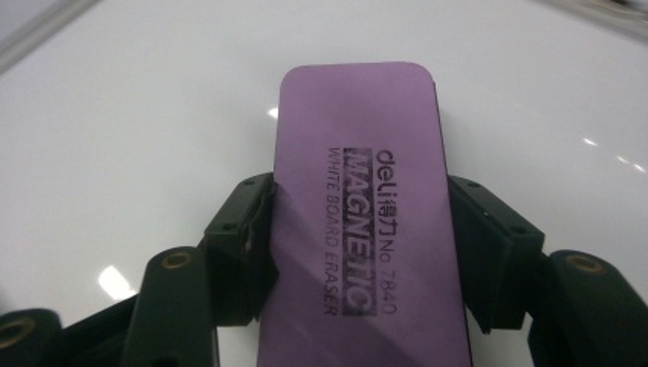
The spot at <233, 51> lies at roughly 15 centimeters from the camera.
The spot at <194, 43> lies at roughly 16 centimeters from the camera.
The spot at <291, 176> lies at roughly 9 centimeters from the camera.
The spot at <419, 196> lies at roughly 8 centimeters from the camera.
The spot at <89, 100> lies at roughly 15 centimeters from the camera.
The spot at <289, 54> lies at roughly 15 centimeters from the camera.
